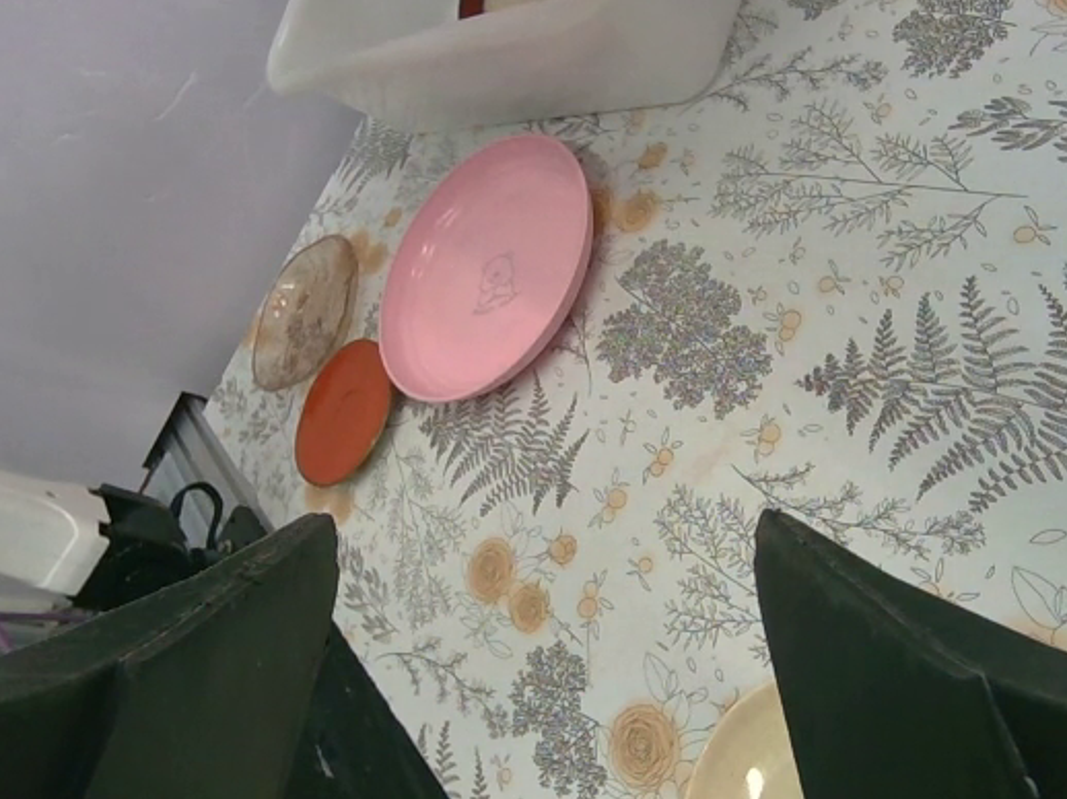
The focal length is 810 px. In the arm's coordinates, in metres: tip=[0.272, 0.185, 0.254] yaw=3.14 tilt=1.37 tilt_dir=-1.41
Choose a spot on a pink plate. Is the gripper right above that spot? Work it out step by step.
Pink plate: at (485, 281)
Going straight down, the gripper lands at: (941, 675)
Gap right in the picture ~ -0.251 m
Gap up in the picture ~ 0.292 m
Picture right, in the arm's axes = (cos(yaw), sin(yaw)) = (cos(3.14), sin(3.14)) = (-1.000, 0.002)
Picture up, in the arm's axes = (-sin(yaw), cos(yaw)) = (-0.002, -1.000)
Move = gap right * picture right + gap up * picture up = -0.251 * (-1.000, 0.002) + 0.292 * (-0.002, -1.000) = (0.250, -0.293) m
Goal = tip + move = (0.272, 0.185) + (0.250, -0.293) = (0.522, -0.108) m
Length of the move = sqrt(0.250**2 + (-0.293)**2) = 0.385 m
Lined up (within 0.02 m)? 0.385 >= 0.02, so no
